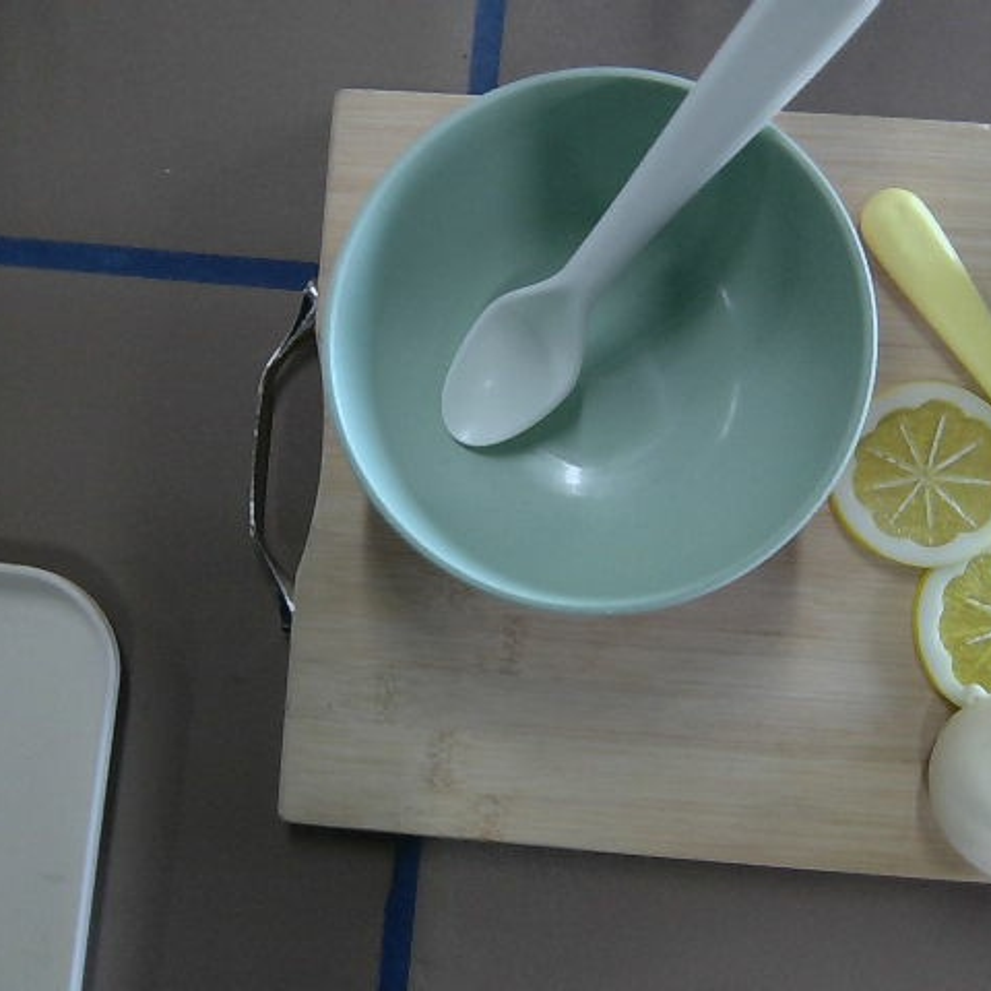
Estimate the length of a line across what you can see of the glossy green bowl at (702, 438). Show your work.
True size ≈ 13.5 cm
Edges: (359, 215), (838, 471)
Apparent size = √((838 − 359)² + (471 − 215)²) = 543 px
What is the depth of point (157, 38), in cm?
33.0
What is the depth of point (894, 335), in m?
0.305
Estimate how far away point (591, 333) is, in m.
0.285
